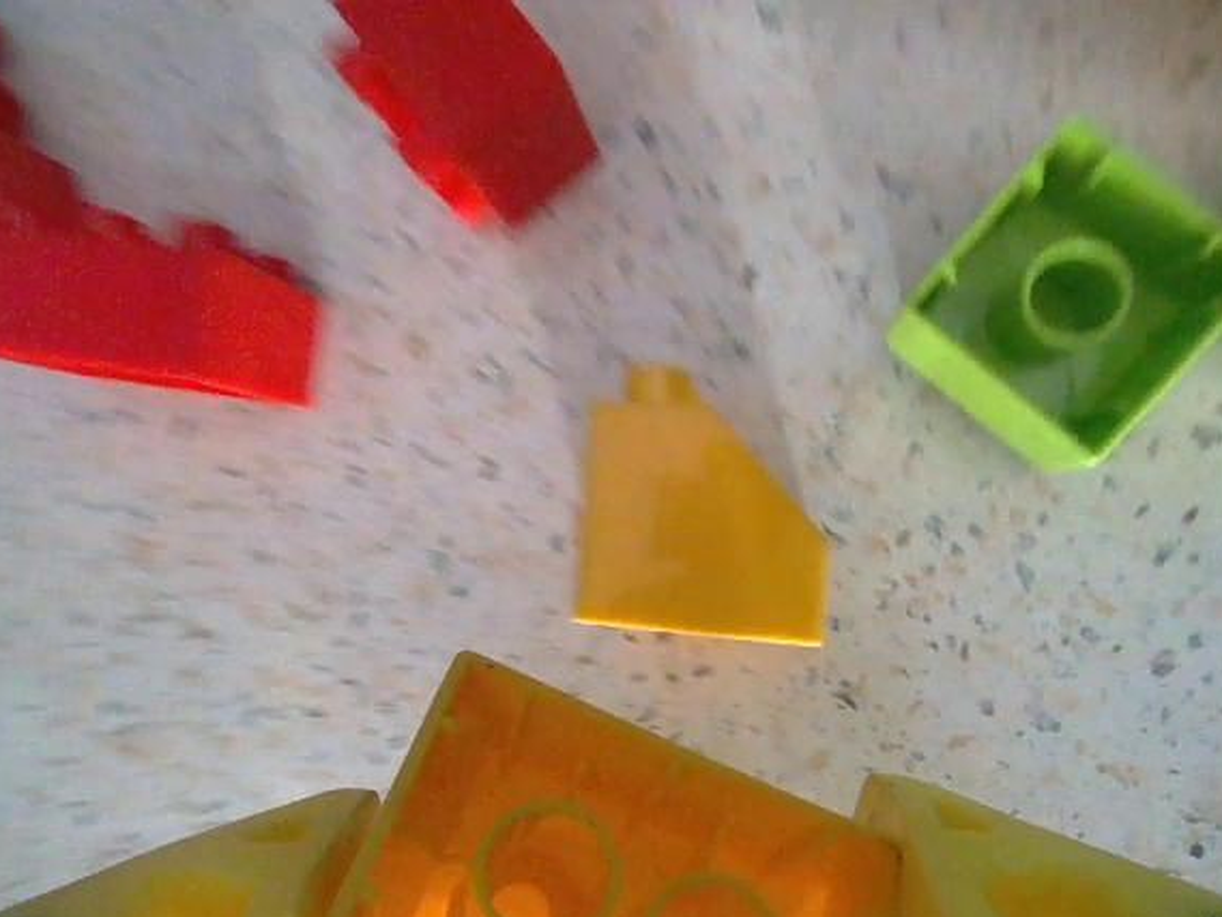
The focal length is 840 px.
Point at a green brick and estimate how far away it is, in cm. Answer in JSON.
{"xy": [1070, 290], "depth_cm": 10.9}
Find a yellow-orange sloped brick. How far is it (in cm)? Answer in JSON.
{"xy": [690, 529], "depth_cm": 10.5}
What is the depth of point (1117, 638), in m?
0.12
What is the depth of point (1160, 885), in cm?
6.9
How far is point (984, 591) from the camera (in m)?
0.13
